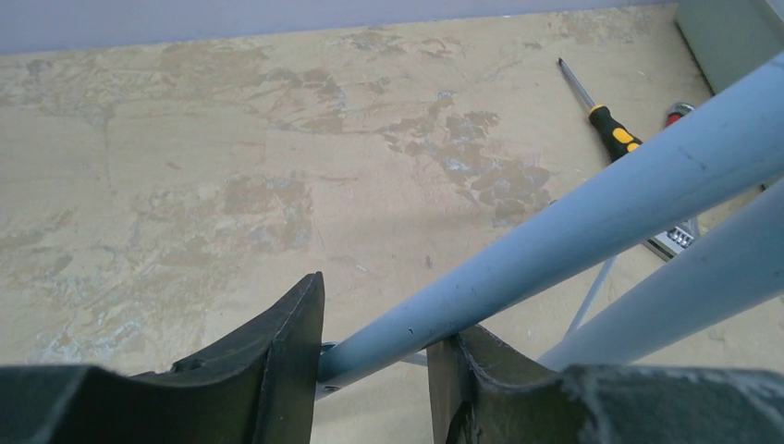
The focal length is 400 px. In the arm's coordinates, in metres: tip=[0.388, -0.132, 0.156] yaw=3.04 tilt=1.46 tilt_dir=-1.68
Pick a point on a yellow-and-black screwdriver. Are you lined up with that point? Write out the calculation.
Yellow-and-black screwdriver: pixel (618, 141)
Where the gripper would land if lowered straight down: (368, 384)
Gap right in the image ≈ 0.230 m
Gap up in the image ≈ 0.220 m
Image right, in the arm's axes = (cos(yaw), sin(yaw)) = (cos(3.04), sin(3.04)) = (-0.995, 0.101)
Image up, in the arm's axes = (-sin(yaw), cos(yaw)) = (-0.101, -0.995)
Move = gap right · image right + gap up · image up = 0.230 · (-0.995, 0.101) + 0.220 · (-0.101, -0.995) = (-0.251, -0.196) m
Goal = tip + move = (0.388, -0.132) + (-0.251, -0.196) = (0.137, -0.328) m
Length of the move = √((-0.251)² + (-0.196)²) = 0.318 m
Lined up (within 0.02 m)? 0.318 ≥ 0.02, so no
